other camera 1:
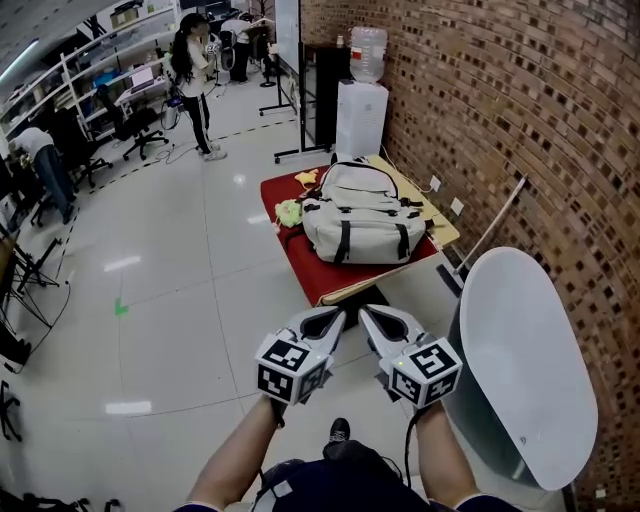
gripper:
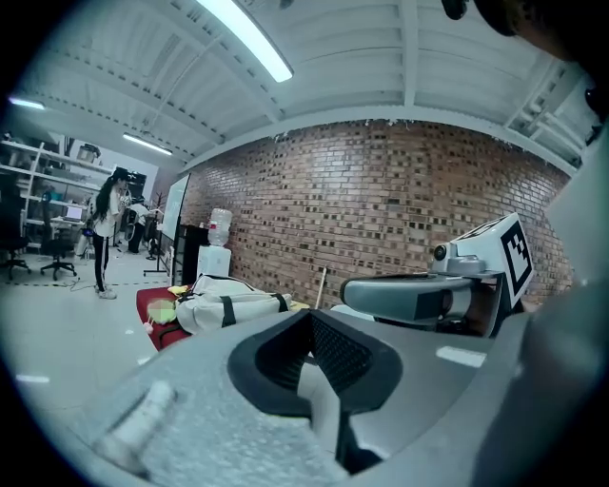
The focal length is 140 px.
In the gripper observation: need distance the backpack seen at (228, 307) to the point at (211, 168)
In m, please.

About 2.89 m.

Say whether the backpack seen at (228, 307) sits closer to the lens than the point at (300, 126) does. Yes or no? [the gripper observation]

Yes

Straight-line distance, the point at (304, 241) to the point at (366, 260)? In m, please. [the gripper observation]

0.58 m

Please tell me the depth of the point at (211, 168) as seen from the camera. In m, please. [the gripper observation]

2.23 m.

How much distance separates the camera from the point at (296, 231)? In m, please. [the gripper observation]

Estimated at 1.39 m.

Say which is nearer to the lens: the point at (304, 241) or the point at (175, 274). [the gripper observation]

Closer: the point at (304, 241)

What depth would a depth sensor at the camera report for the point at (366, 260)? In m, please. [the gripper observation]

I'd say 1.10 m.

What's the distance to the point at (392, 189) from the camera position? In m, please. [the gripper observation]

Maybe 1.05 m.

